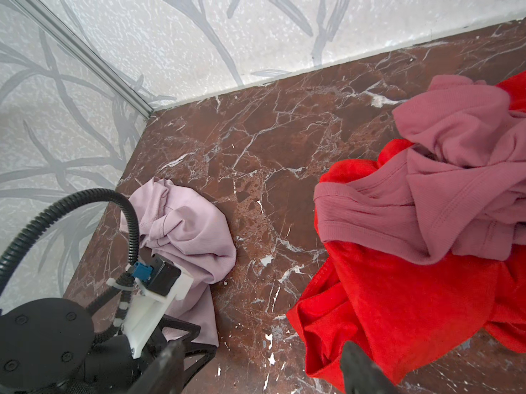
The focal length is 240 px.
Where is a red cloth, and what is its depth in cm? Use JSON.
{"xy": [395, 305], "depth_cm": 21.1}
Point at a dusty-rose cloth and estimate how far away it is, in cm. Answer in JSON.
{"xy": [499, 180], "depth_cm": 19.1}
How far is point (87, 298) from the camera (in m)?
0.55
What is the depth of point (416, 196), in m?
0.23
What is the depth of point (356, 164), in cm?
31.1
